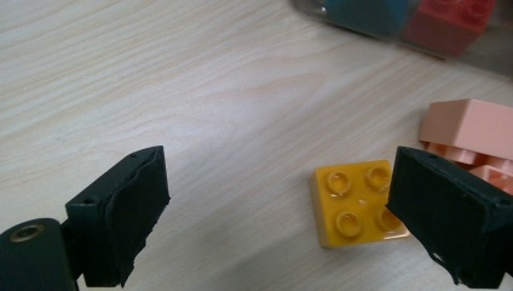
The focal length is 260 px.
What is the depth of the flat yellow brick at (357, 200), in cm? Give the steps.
True span ≈ 3.3 cm
Edges: (352, 163), (364, 243)
Apparent span = sqrt((364 - 352)^2 + (243 - 163)^2) = 81 px
Distance from the camera = focal length * true span / apparent span = 260 * 3.3 / 81 = 10.6 cm
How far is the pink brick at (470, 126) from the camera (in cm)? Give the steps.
True span ≈ 2.5 cm
Edges: (464, 161), (476, 100)
Apparent span = sqrt((476 - 464)^2 + (161 - 100)^2) = 62 px
Distance from the camera = focal length * true span / apparent span = 260 * 2.5 / 62 = 10.5 cm
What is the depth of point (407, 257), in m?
0.12
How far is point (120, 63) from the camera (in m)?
0.16
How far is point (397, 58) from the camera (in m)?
0.15
